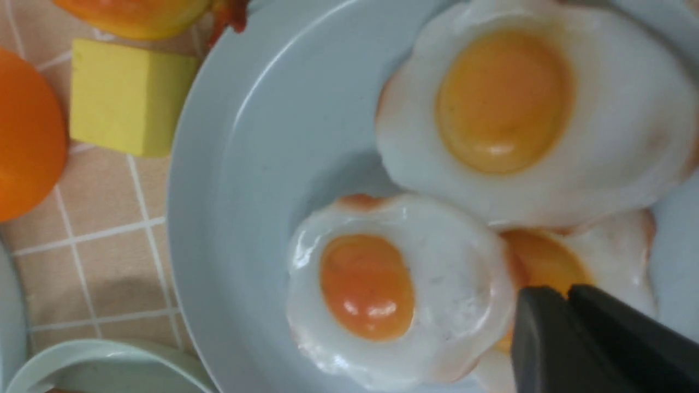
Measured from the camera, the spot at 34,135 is 20.1 centimeters away.
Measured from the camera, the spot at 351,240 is 16.7 centimeters away.
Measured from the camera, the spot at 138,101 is 16.5 centimeters away.
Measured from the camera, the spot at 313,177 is 17.7 centimeters away.
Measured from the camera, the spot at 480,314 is 15.3 centimeters away.
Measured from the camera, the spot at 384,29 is 15.8 centimeters away.
